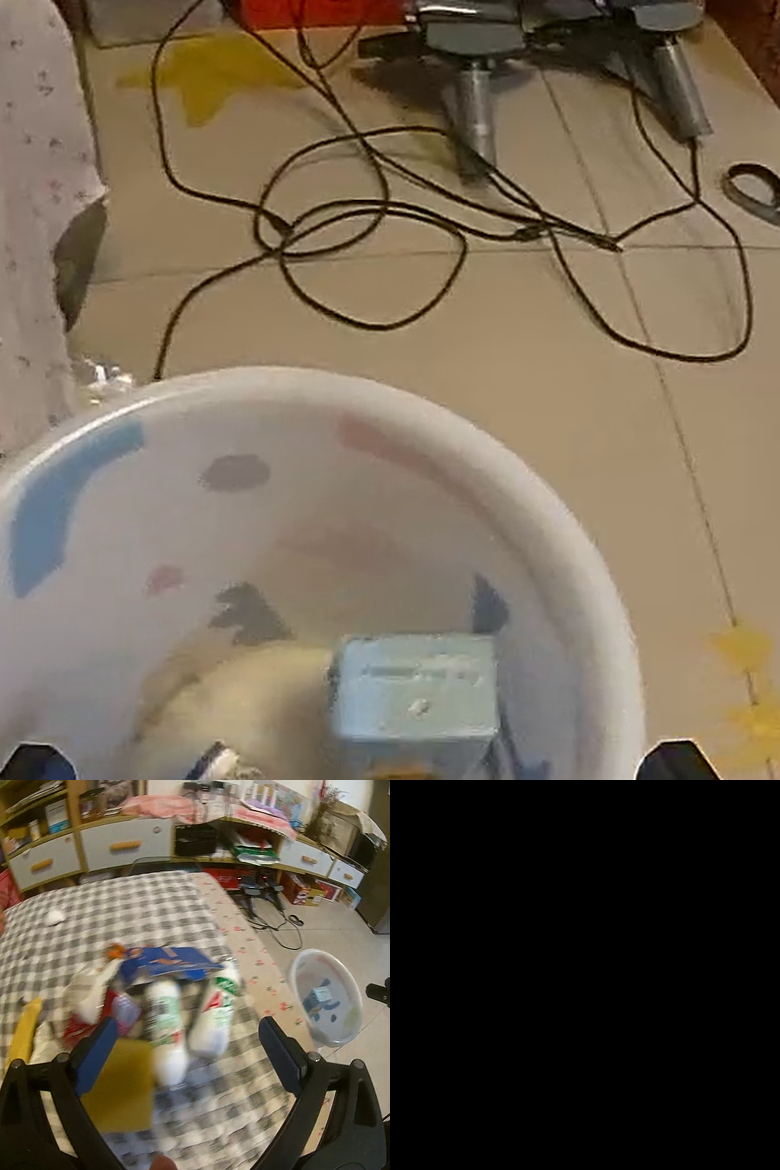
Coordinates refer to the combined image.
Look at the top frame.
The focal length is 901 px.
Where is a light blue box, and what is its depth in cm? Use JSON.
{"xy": [412, 723], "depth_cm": 26.0}
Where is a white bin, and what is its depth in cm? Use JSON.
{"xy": [267, 709], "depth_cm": 38.0}
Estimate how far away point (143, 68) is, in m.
0.79
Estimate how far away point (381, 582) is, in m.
0.32
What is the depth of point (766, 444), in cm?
60.6
